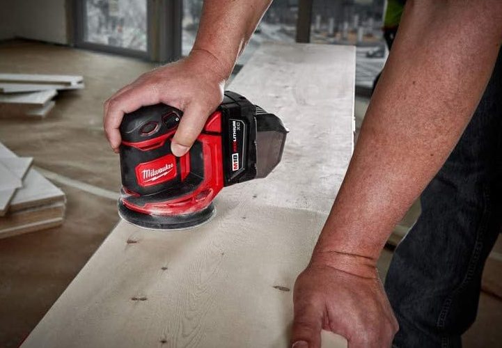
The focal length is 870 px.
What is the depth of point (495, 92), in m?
1.14
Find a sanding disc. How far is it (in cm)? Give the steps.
Position in the image: (166, 219)
Edges: (118, 214), (211, 218)
Apparent size = √((211 - 118)² + (218 - 214)²) = 93 px
Real size ≈ 12.3 cm
Depth = focal length · real size / apparent size = 870 · 12.3 / 93 = 115.1 cm
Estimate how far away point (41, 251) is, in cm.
170.2
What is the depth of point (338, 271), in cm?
93.3
